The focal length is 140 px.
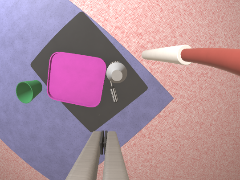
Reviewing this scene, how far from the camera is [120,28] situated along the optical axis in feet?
4.19

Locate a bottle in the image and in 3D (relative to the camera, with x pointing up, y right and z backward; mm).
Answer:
(116, 73), at (45, -8, -376)

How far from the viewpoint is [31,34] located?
51.7 cm

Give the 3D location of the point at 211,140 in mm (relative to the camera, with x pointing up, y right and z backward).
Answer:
(-721, 1329, -1645)

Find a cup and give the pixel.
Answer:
[27, 91]

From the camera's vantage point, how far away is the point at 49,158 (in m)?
0.68

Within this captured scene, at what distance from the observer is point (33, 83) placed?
509mm

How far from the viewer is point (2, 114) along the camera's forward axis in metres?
0.60

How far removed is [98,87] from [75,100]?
0.402ft

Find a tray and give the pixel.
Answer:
(76,79)

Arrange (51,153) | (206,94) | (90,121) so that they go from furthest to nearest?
(206,94), (51,153), (90,121)

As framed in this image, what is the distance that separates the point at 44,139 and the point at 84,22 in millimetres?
616

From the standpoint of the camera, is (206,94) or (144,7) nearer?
(144,7)

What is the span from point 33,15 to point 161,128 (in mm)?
1580

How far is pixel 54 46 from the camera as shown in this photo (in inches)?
21.16

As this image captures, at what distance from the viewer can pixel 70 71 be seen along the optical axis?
564mm

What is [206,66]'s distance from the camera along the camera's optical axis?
138.8cm

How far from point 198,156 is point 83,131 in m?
1.89

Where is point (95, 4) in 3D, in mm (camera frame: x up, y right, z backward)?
(855, -239, -1205)

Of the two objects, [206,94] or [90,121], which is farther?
[206,94]

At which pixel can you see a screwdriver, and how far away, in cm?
(113, 93), 57.7 cm
